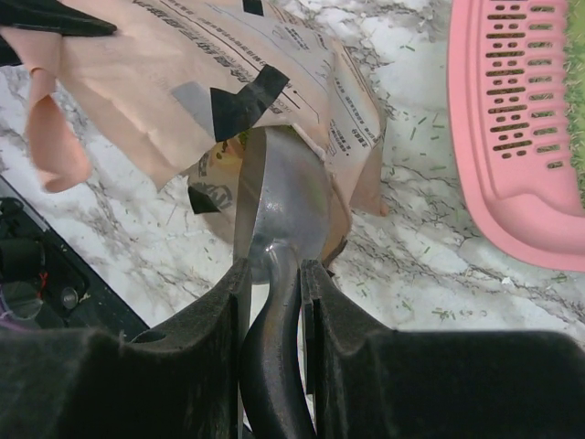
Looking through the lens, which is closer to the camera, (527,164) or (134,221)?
(527,164)

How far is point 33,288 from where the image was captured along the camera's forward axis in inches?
20.52

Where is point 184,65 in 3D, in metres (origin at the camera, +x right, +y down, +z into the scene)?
(-0.057, -0.081, 0.187)

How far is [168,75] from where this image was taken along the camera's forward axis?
180 millimetres

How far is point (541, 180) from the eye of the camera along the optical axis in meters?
0.24

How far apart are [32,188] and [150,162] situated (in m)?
0.50

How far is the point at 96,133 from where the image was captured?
484mm

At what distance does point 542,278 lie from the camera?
32.4cm

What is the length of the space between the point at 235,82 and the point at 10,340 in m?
0.18

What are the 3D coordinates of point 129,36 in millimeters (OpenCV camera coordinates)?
(-91, -102, 197)

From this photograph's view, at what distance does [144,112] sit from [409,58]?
291 mm

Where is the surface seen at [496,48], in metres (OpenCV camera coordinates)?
(0.143, -0.122, 0.250)

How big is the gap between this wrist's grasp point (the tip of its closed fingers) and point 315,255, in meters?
0.02

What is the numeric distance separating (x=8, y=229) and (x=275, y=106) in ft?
1.79

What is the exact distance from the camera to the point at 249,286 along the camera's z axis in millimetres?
126

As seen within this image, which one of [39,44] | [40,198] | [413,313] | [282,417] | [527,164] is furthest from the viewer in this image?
[40,198]

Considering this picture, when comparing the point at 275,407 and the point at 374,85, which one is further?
the point at 374,85

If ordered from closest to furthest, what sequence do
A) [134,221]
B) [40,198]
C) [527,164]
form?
[527,164]
[134,221]
[40,198]

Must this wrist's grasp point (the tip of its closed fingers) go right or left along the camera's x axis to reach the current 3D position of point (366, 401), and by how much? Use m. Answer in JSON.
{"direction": "right", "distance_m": 0.016}

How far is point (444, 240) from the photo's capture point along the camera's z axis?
1.146ft

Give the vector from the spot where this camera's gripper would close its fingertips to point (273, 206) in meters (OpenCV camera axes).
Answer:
(-0.002, -0.025, 0.006)

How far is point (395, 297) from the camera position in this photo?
1.197 ft

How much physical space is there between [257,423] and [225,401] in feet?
0.04

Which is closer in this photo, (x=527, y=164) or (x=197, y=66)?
(x=197, y=66)

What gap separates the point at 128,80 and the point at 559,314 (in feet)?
1.26

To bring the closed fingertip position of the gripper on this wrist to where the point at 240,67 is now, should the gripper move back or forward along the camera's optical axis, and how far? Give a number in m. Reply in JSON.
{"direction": "forward", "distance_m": 0.051}

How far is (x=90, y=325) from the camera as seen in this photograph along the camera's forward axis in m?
0.49
